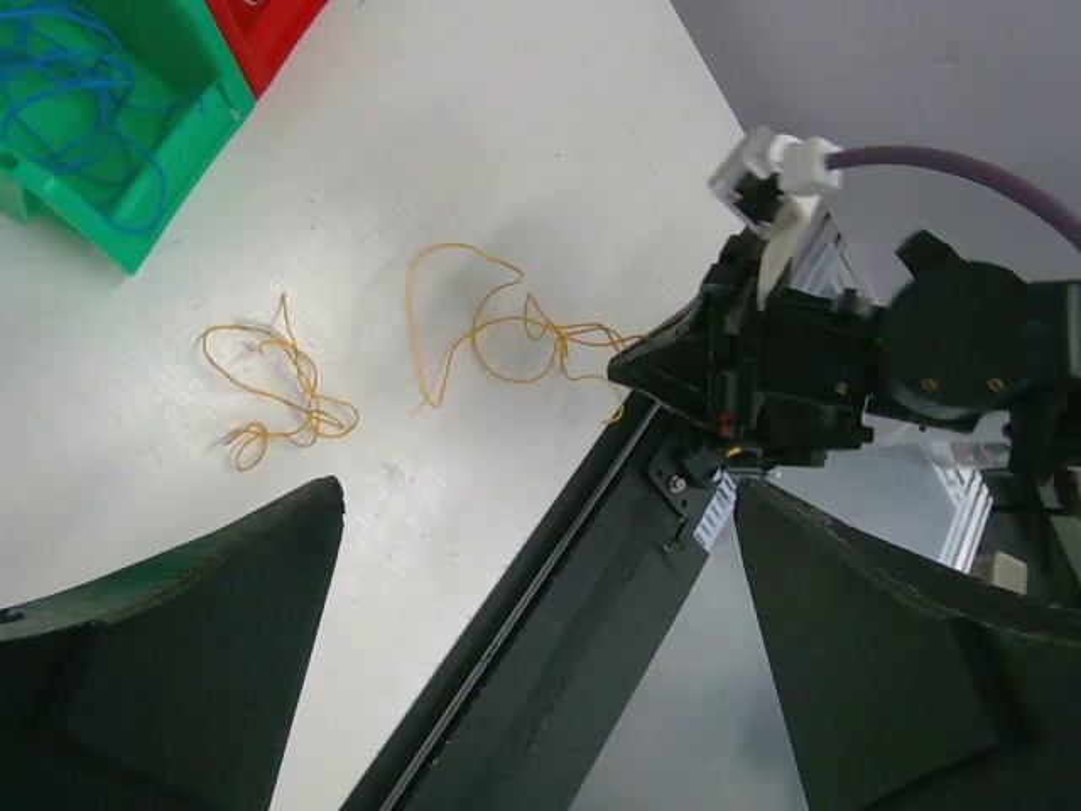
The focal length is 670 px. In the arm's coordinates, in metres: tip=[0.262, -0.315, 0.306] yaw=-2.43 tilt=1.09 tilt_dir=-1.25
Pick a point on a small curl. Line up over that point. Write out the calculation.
Small curl: pixel (306, 402)
Where the gripper would land: (242, 474)
Offset right in the image ≈ 0.035 m
Offset up in the image ≈ 0.044 m
Image right, in the arm's axes = (cos(yaw), sin(yaw)) = (cos(-2.43), sin(-2.43)) = (-0.757, -0.653)
Image up, in the arm's axes = (-sin(yaw), cos(yaw)) = (0.653, -0.757)
Move = offset right · image right + offset up · image up = 0.035 · (-0.757, -0.653) + 0.044 · (0.653, -0.757) = (0.002, -0.056) m
New position = tip + move = (0.262, -0.315) + (0.002, -0.056) = (0.264, -0.371) m
Distance to move = √(0.002² + (-0.056)²) = 0.056 m
Lined up before the move (within 0.02 m)? 0.056 ≥ 0.02, so no
